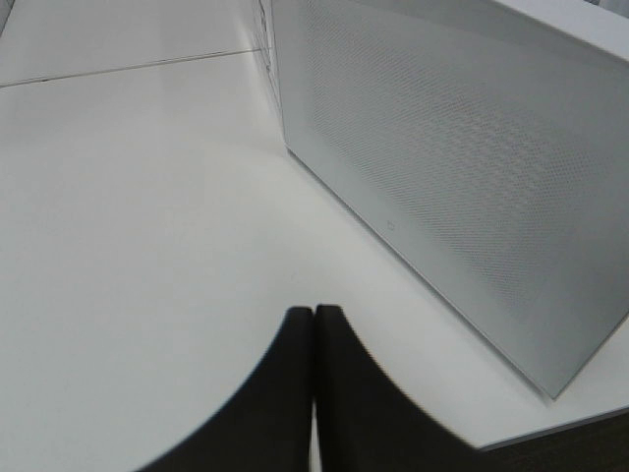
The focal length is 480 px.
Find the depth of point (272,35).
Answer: 0.434 m.
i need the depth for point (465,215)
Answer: 0.319 m.
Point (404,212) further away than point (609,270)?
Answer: Yes.
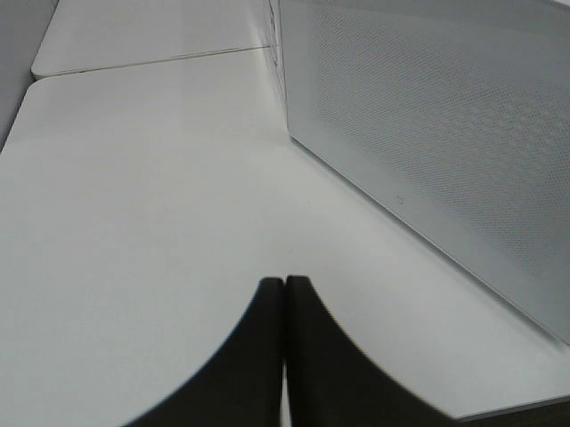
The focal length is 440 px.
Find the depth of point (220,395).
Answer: 0.066 m.
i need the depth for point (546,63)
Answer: 0.241 m.
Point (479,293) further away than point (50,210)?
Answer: No.
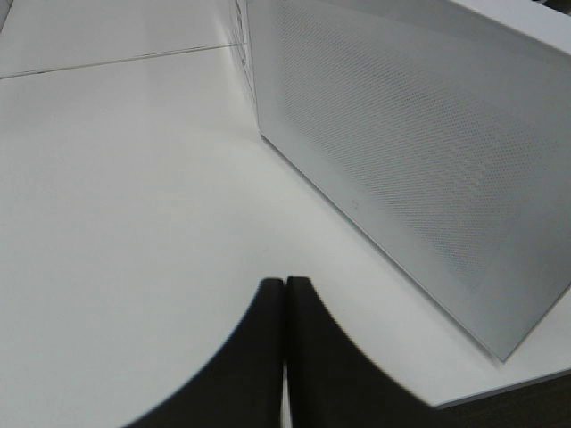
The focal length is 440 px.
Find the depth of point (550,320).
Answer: 0.364 m.
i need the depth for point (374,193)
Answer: 0.372 m.
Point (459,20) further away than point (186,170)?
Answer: No.
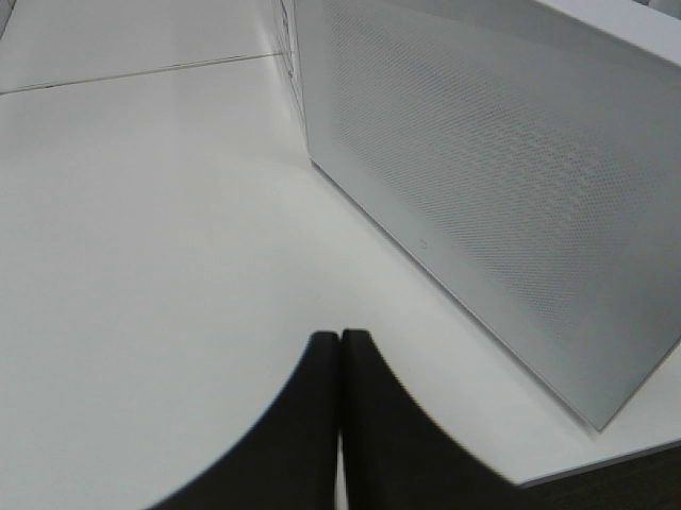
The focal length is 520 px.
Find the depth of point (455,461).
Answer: 0.069 m.
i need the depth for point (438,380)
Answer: 0.369 m.
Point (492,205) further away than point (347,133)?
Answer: No.
